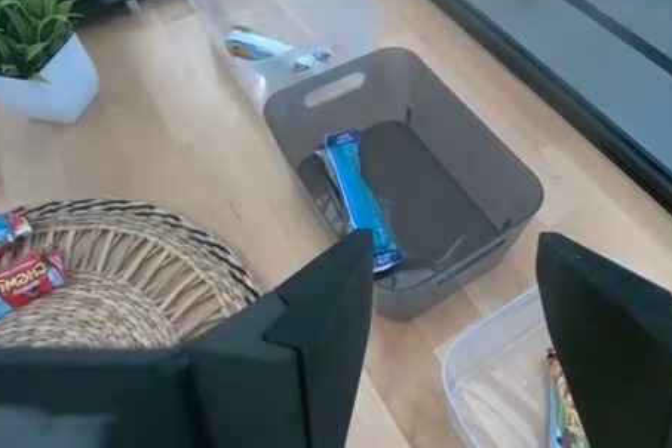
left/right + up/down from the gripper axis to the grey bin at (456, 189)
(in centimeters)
Right by 3.3 cm, down by 10.1 cm.
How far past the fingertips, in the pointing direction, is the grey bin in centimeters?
Roughly 30.1 cm.
